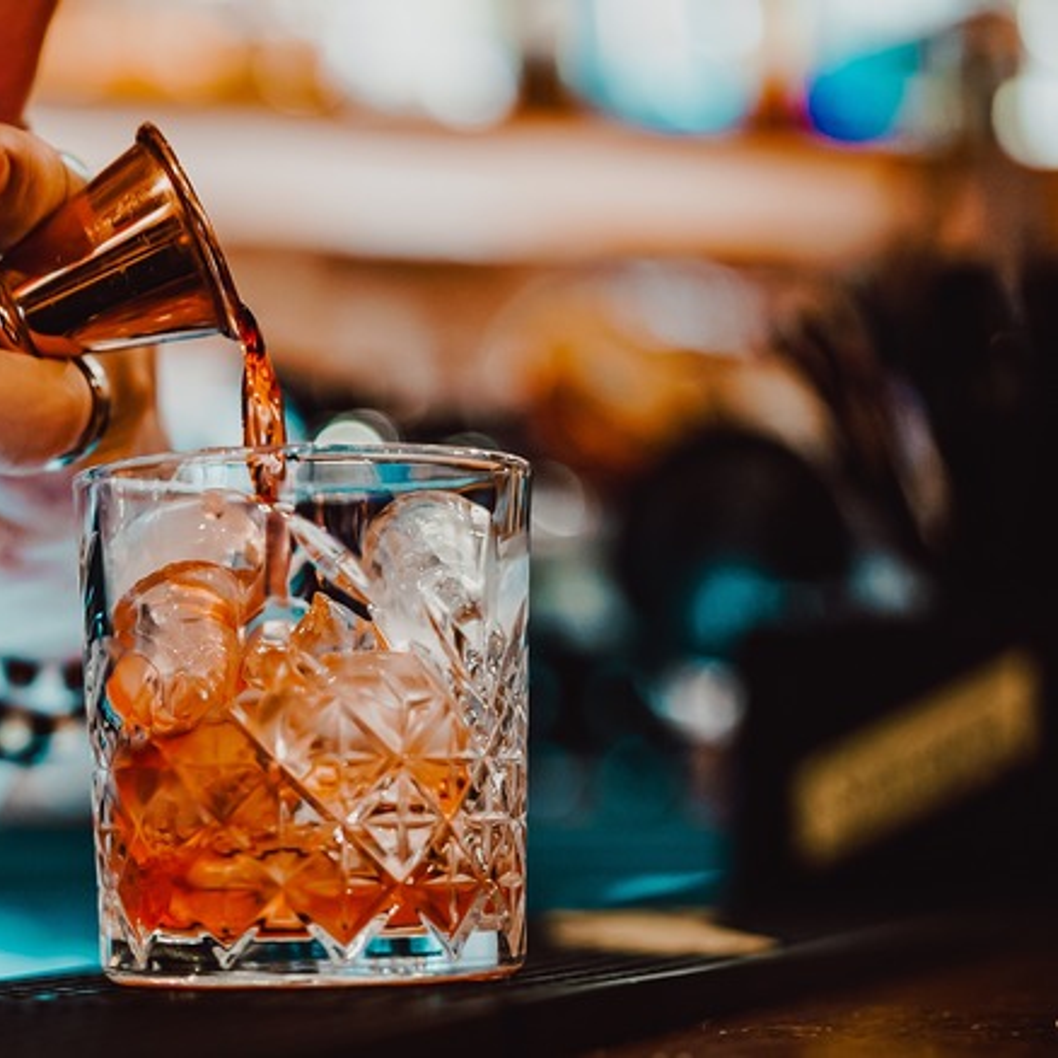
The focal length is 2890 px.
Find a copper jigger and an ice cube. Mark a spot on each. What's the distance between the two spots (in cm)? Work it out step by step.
Copper jigger: at (3, 303), depth ≈ 55.4 cm
Ice cube: at (431, 576), depth ≈ 52.3 cm
Offset across the image ≈ 9.4 cm
Depth offset = 55.4 - 52.3 = 3.1 cm
Total distance = √(offset across the image² + depth offset²) = √(9.4² + 3.1²) = 9.9 cm
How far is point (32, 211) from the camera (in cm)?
56.6
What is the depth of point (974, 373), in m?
0.955
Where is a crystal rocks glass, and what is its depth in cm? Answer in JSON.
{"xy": [310, 711], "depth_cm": 50.4}
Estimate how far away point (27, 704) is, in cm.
74.6
